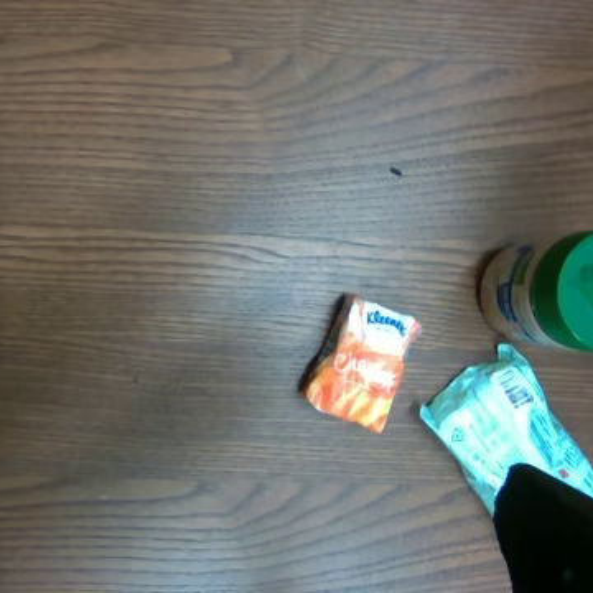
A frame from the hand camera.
whats the distance gripper tips -> the green-lidded jar
Use cm. Digits only.
Answer:
25.6
Tell me how much farther the gripper must advance to line up with the orange tissue pack. Use cm. Digits only.
Answer:
20.2
distance left right from fingers to the orange tissue pack (cm)?
Answer:
right by 7.2
